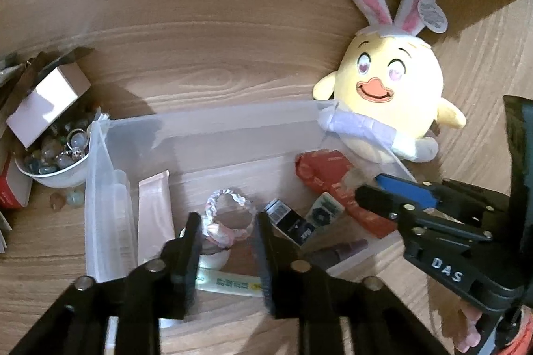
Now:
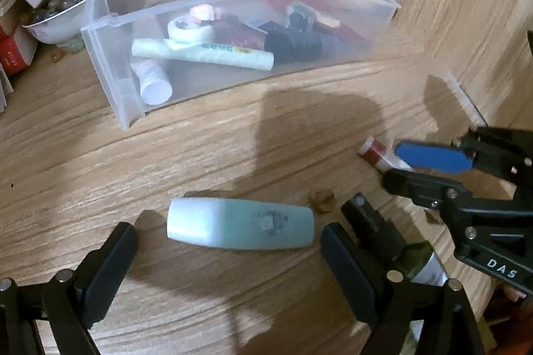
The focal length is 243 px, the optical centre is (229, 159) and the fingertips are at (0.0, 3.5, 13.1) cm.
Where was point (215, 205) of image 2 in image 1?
out of view
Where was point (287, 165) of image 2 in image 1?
out of view
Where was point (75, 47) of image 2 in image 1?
[76, 201]
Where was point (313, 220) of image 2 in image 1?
out of view
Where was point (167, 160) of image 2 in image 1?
out of view
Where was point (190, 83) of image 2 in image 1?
[204, 314]
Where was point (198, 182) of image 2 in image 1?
out of view
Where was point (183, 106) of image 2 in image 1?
[194, 335]
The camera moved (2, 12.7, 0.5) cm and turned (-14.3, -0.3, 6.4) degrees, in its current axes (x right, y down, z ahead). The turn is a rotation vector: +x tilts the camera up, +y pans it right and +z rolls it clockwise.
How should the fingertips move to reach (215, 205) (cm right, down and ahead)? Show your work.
In image 1: out of view, so can't triangulate
Depth by eye ≈ 11.4 cm
Right of the camera = (x - centre x) * depth / focal length = (215 - 229) * 11.4 / 243 = -0.7 cm
Down from the camera = (y - centre y) * depth / focal length = (205 - 159) * 11.4 / 243 = 2.2 cm
From the fingertips = (right, down, depth) - fingertips = (-0.7, 2.2, 11.4) - (0.0, 3.5, 13.1) = (-0.7, -1.3, -1.7) cm
Between the fingers? maybe
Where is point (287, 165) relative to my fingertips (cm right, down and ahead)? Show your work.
In image 1: out of view, so can't triangulate
Depth by eye ≈ 14.3 cm
Right of the camera = (x - centre x) * depth / focal length = (287 - 229) * 14.3 / 243 = 3.4 cm
Down from the camera = (y - centre y) * depth / focal length = (165 - 159) * 14.3 / 243 = 0.4 cm
From the fingertips = (right, down, depth) - fingertips = (3.4, 0.4, 14.3) - (0.0, 3.5, 13.1) = (3.4, -3.1, 1.2) cm
Between the fingers? no
